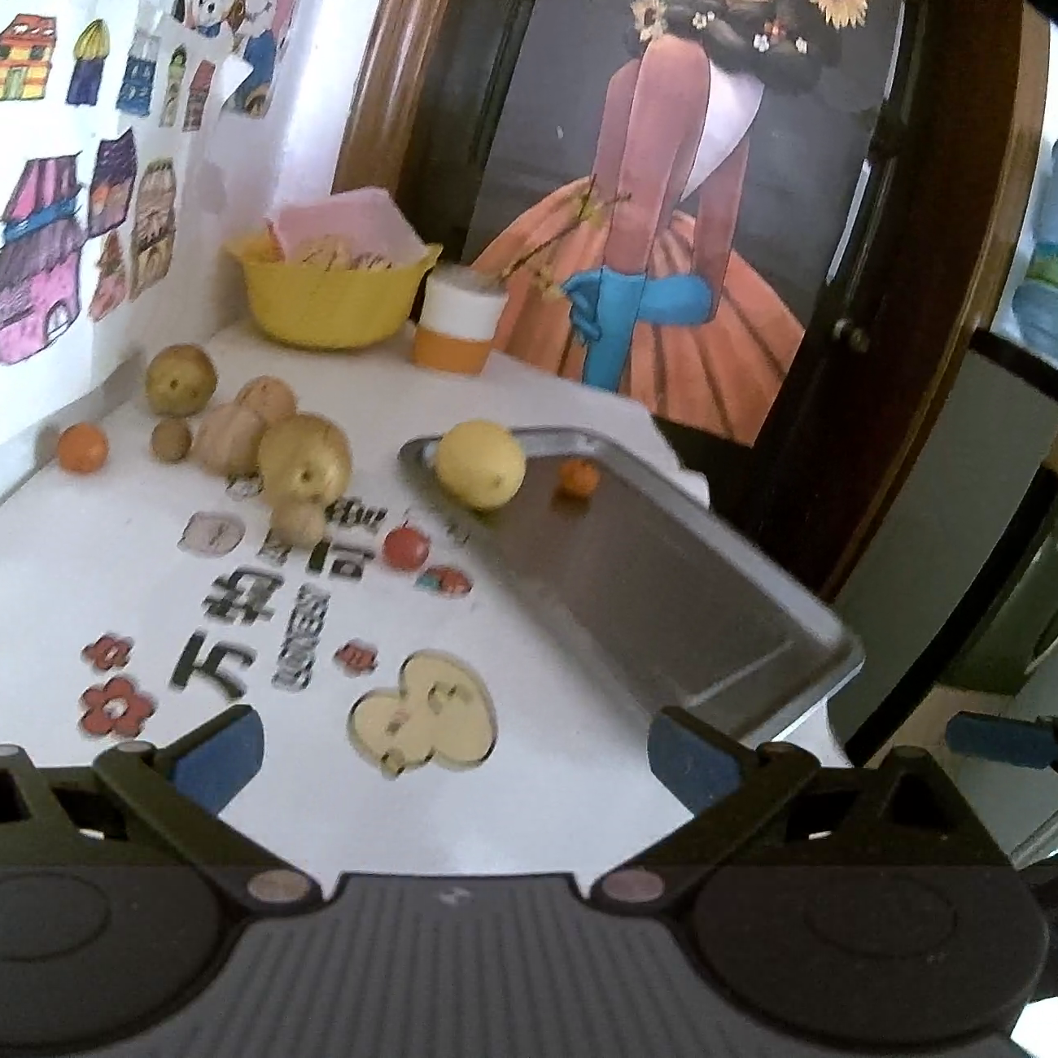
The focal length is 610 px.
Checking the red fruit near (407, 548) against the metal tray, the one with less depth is the red fruit.
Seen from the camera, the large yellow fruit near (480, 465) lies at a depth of 35.6 centimeters.
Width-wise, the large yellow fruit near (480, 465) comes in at 5.4 centimeters.
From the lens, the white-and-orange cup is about 55.5 centimeters away.
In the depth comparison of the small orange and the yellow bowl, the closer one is the small orange.
